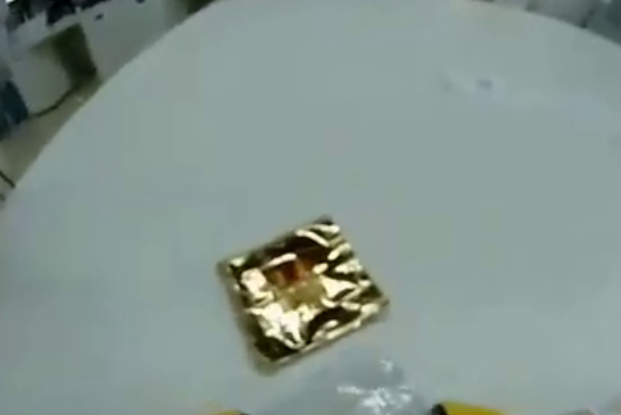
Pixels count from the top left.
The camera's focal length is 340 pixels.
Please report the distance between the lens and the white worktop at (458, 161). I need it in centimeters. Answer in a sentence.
In camera coordinates, the white worktop at (458, 161) has a depth of 20.9 centimeters.

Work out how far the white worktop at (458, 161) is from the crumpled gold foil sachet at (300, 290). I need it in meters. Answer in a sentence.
Measured point to point, the white worktop at (458, 161) and the crumpled gold foil sachet at (300, 290) are 0.136 meters apart.

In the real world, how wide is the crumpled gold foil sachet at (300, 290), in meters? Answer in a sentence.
The width of the crumpled gold foil sachet at (300, 290) is 0.064 meters.

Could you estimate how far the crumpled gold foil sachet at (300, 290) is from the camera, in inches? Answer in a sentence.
The camera is separated from the crumpled gold foil sachet at (300, 290) by 6.1 inches.

